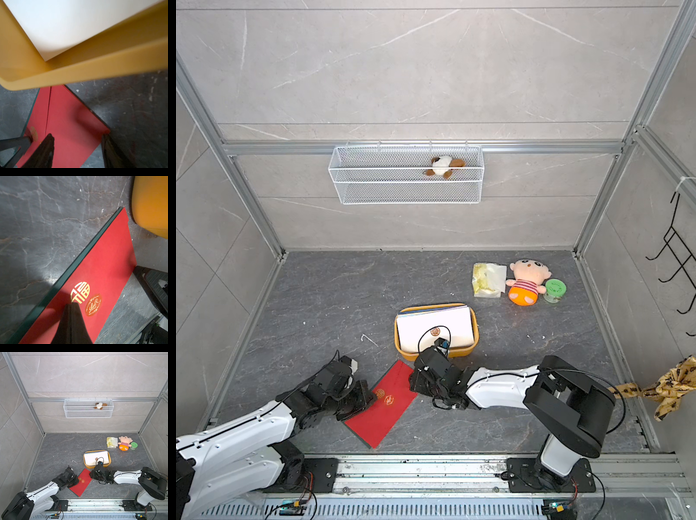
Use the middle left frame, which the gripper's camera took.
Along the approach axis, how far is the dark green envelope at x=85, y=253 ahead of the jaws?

About 0.026 m.

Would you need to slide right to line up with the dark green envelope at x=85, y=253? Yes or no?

Yes.

